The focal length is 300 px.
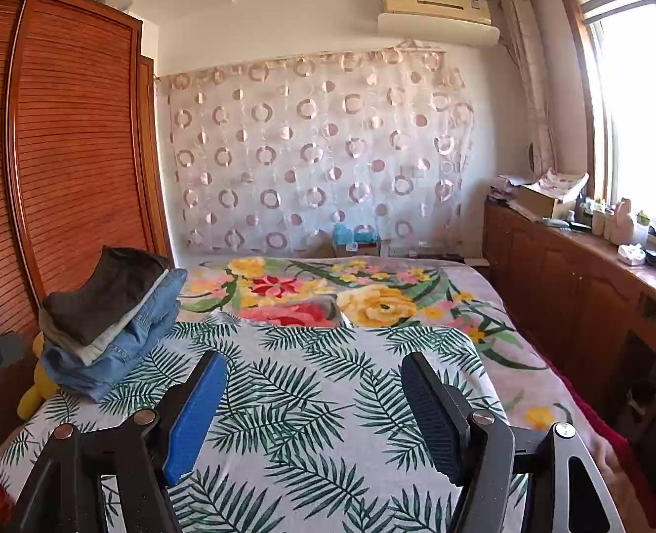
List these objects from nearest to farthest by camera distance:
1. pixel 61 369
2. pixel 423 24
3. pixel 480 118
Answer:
1. pixel 61 369
2. pixel 423 24
3. pixel 480 118

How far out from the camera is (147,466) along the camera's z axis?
5.4 cm

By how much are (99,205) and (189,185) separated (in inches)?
48.30

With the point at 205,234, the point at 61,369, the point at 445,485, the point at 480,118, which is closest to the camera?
the point at 445,485

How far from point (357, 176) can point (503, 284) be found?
114.8cm

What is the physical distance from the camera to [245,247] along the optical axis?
2.183m

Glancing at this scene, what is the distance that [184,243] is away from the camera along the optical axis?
2.213 meters

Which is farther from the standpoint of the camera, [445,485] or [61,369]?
[61,369]

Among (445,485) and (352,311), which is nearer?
(445,485)

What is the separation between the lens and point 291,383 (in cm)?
39.4

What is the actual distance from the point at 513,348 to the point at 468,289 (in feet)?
1.310

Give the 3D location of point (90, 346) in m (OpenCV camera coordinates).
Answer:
(-0.308, 0.100, 0.308)

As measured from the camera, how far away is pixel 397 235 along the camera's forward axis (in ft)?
6.746

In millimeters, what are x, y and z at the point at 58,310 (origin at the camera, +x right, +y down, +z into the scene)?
(-374, 56, 307)

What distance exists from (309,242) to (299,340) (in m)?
1.674

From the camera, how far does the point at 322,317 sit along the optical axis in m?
1.020

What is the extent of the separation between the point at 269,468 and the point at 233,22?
2449mm

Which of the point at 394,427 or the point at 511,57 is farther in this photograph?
the point at 511,57

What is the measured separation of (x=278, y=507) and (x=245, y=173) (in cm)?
203.9

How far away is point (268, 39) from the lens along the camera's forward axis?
1.668 m

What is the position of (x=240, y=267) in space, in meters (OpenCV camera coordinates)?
(-0.407, 0.003, 1.424)

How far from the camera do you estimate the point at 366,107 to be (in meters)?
1.789

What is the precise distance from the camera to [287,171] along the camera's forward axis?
1.980 m
